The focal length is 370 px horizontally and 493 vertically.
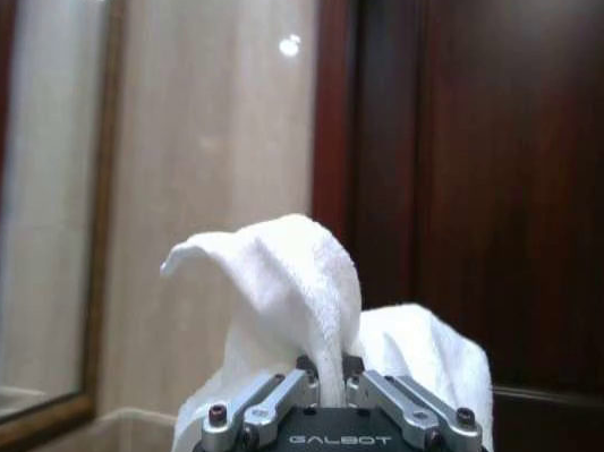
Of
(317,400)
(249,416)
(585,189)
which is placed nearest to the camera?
(249,416)

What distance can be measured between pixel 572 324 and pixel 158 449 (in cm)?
85.9

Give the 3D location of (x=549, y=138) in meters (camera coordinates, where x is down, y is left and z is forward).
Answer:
(-0.130, -0.493, 0.734)

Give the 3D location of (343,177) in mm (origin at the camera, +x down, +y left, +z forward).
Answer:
(-70, -81, 718)

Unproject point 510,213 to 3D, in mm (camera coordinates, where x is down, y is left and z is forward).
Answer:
(-19, -421, 742)

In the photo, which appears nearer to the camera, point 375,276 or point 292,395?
point 292,395

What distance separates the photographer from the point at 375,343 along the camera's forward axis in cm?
22.1

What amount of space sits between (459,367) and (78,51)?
2.744 ft

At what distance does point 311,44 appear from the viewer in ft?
2.627

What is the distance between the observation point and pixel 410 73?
0.820m

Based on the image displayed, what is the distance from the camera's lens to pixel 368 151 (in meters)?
0.816

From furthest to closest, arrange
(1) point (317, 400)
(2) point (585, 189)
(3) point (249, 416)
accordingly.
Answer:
(2) point (585, 189), (1) point (317, 400), (3) point (249, 416)

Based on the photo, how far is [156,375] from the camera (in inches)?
32.09

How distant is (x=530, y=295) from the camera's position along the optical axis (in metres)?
0.720

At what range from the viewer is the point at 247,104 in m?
0.825

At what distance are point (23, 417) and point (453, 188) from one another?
81.3cm

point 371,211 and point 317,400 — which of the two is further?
point 371,211

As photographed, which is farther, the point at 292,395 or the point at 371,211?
the point at 371,211

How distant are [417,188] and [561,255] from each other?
0.954 ft

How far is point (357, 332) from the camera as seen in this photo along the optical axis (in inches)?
8.52

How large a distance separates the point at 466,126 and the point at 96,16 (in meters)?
0.745

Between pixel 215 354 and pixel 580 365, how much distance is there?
71.6cm

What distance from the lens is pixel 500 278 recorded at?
73.8 cm
